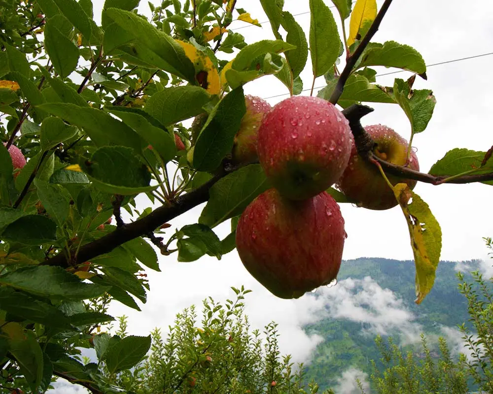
Q: need width of the apple at pixel x=291, y=242
In cm, please.
A: Something like 7.4 cm.
Q: Could you estimate how far the fruit cluster at pixel x=300, y=195 is from the camera? In cm, please.
A: It's roughly 42.2 cm from the lens.
Q: How long is the yellow leaf at pixel x=421, y=237 physically? In cm, please.
A: 7.7 cm or so.
Q: Before I pick it up, is the fruit cluster at pixel x=300, y=195 wider than 8 cm? (yes/no)
A: yes
